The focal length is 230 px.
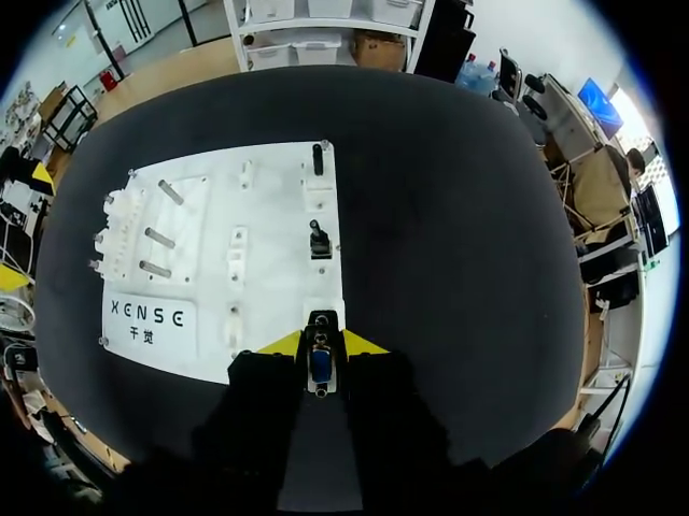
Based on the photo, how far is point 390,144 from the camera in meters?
0.252

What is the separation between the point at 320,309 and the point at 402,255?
0.092 metres

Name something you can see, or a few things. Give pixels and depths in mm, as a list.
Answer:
- multi-pin plug (320, 364): 90 mm
- white board (216, 270): 193 mm

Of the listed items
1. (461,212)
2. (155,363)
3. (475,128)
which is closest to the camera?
(155,363)

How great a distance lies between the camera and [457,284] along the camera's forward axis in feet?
0.668

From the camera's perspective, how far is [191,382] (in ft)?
0.530

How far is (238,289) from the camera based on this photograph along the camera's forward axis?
188mm

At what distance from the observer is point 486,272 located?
8.22 inches

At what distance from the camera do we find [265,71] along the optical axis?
0.302 meters

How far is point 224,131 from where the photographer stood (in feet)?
0.825

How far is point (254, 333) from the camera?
0.587 ft

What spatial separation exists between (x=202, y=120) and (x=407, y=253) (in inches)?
13.15

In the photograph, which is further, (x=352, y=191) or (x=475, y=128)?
(x=475, y=128)

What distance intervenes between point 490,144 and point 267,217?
0.354m

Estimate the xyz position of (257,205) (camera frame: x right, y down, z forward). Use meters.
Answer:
(-0.073, -0.045, 0.214)

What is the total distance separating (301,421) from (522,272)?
29.9cm

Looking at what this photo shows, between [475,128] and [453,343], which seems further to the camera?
[475,128]

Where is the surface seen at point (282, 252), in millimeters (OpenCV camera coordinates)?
(-44, 1, 201)
